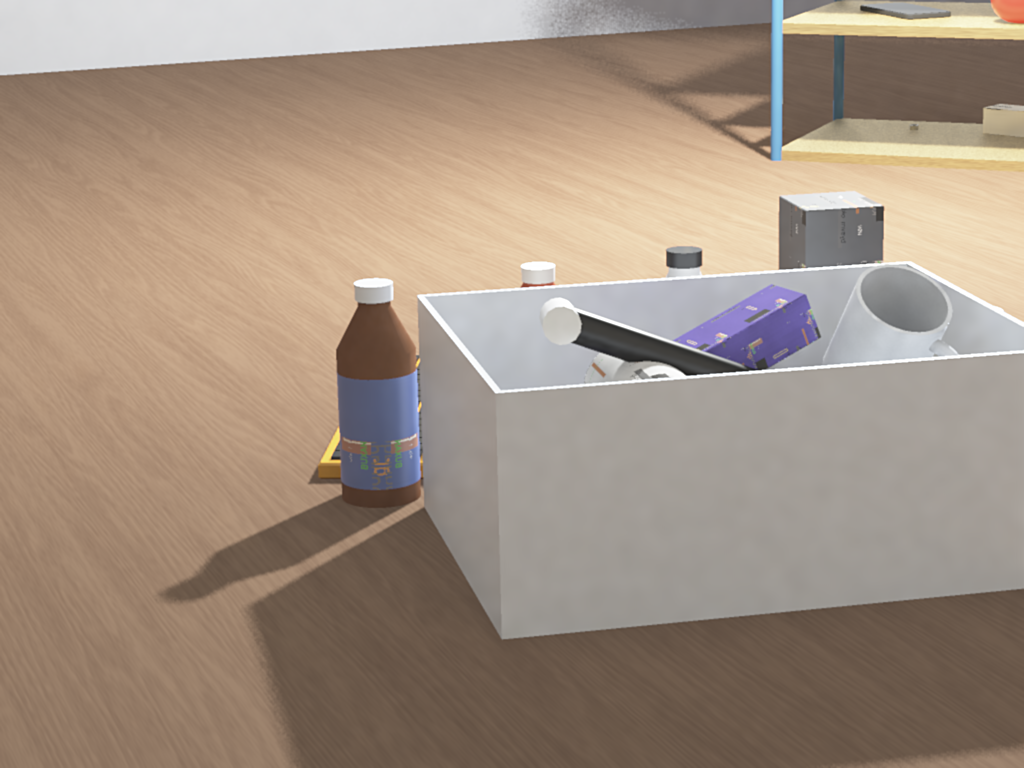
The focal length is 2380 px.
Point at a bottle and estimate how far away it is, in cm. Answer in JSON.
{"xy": [377, 403], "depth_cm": 184.8}
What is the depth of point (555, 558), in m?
1.581
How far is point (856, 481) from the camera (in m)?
1.612
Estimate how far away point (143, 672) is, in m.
1.544
